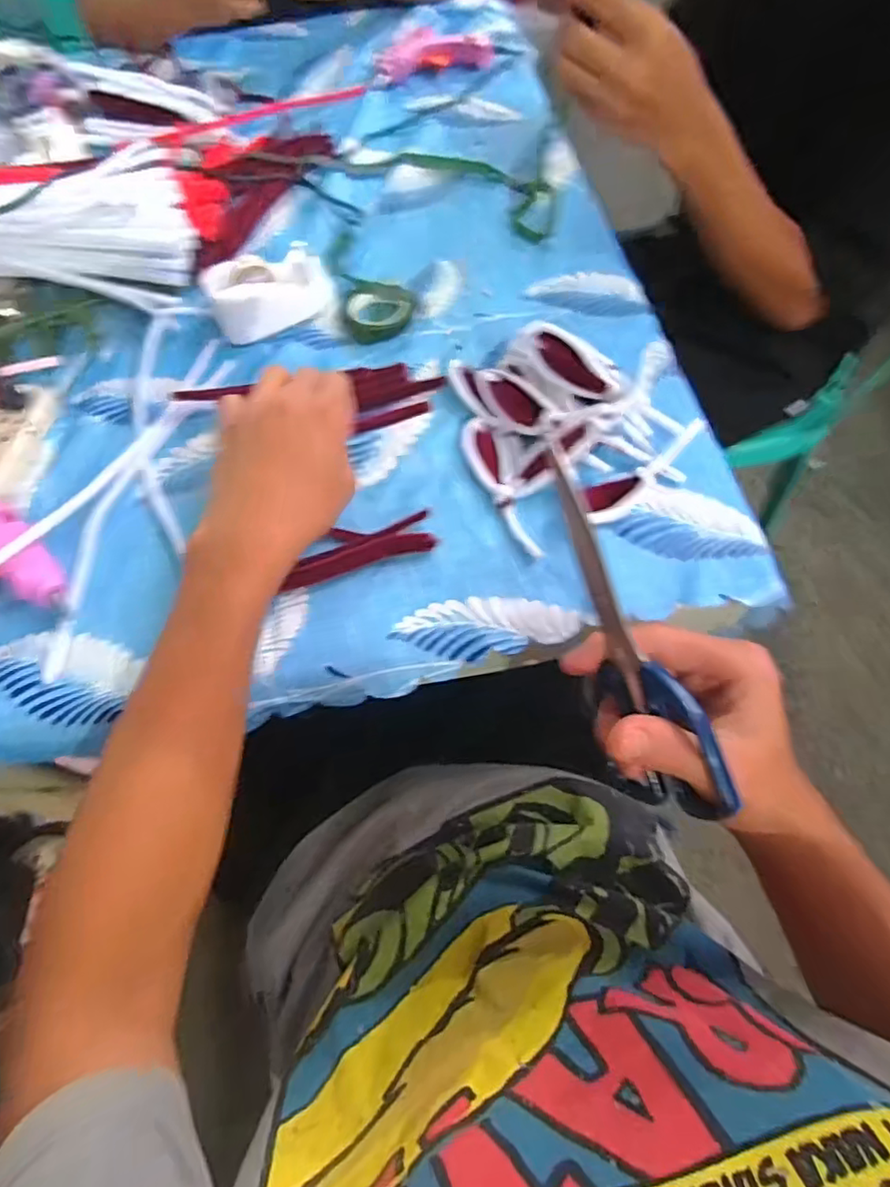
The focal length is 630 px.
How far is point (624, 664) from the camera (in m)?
0.28
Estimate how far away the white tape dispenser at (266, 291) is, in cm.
52.8
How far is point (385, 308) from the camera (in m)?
0.53
